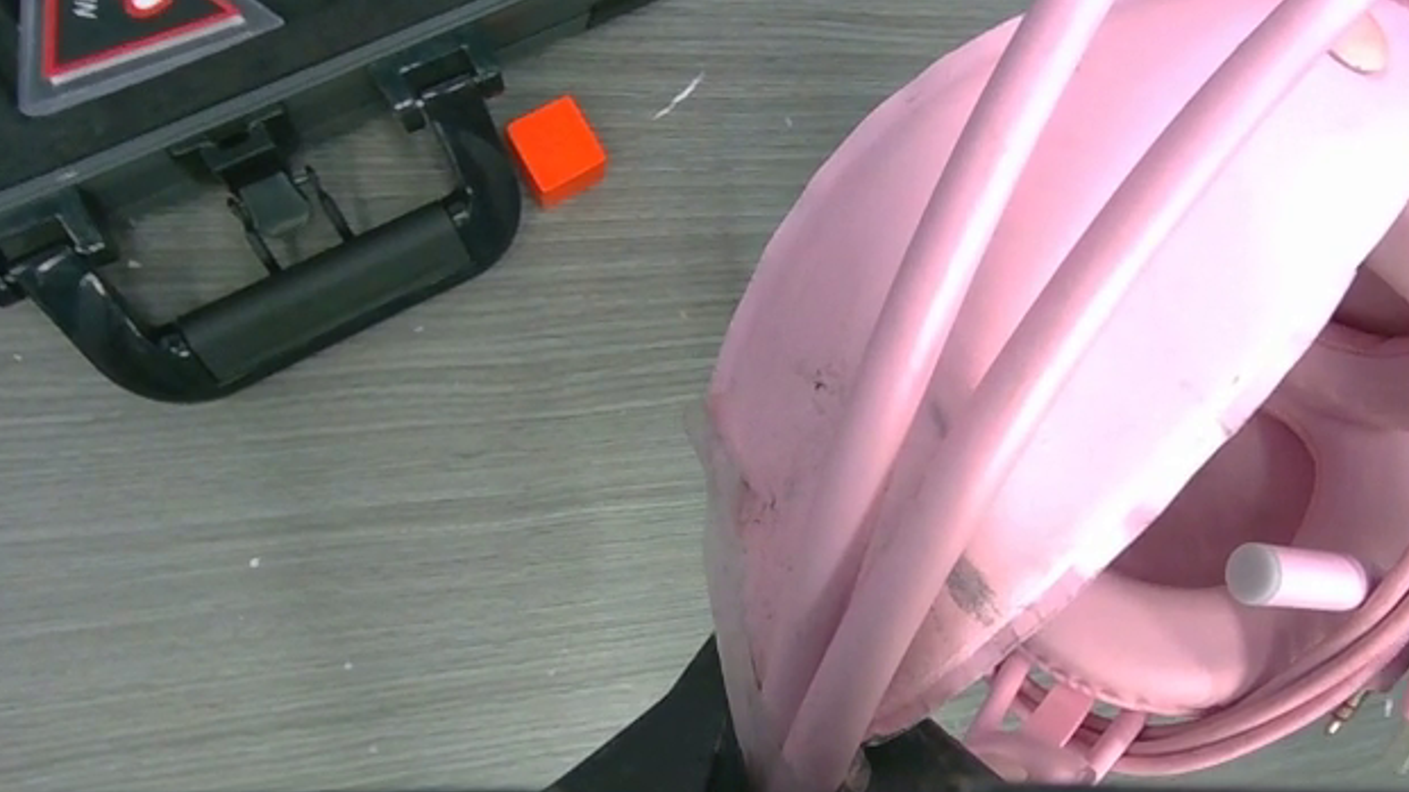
- A person stands in front of the camera, facing it. Which of their hands, right or left, is nearer to the pink headset?
- left
- Splitting the photo down the middle, which half would be wrong to throw away if the pink headset is needed, right or left?
- right
- Dragging both straight at the camera, does the orange cube at (552, 137) reach it after the pink headset?
- yes
